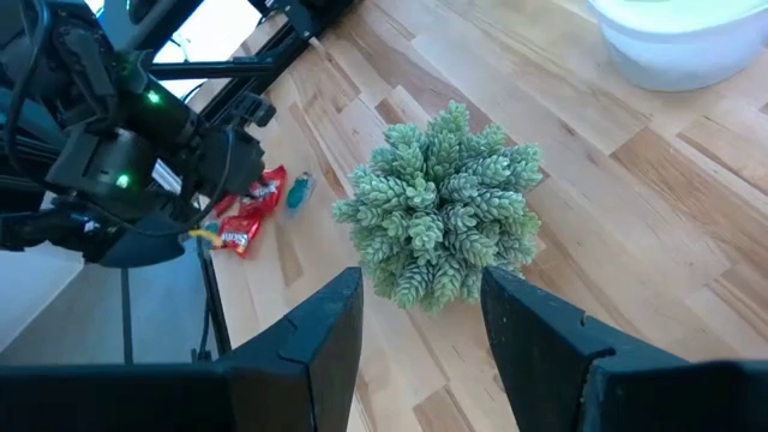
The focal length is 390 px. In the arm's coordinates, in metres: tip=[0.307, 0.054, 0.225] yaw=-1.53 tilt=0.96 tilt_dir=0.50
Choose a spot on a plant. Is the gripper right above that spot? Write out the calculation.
Plant: at (444, 222)
Spot straight below the gripper: (574, 361)
Gap right in the image ≈ -0.043 m
Gap up in the image ≈ 0.076 m
Image right, in the arm's axes = (cos(yaw), sin(yaw)) = (cos(-1.53), sin(-1.53)) = (0.041, -0.999)
Image up, in the arm's axes = (-sin(yaw), cos(yaw)) = (0.999, 0.041)
Move = gap right · image right + gap up · image up = -0.043 · (0.041, -0.999) + 0.076 · (0.999, 0.041) = (0.074, 0.046) m
Target = tip + move = (0.307, 0.054) + (0.074, 0.046) = (0.381, 0.100) m
Length of the move = √(0.074² + 0.046²) = 0.087 m
Lined up (within 0.02 m)? 0.087 ≥ 0.02, so no
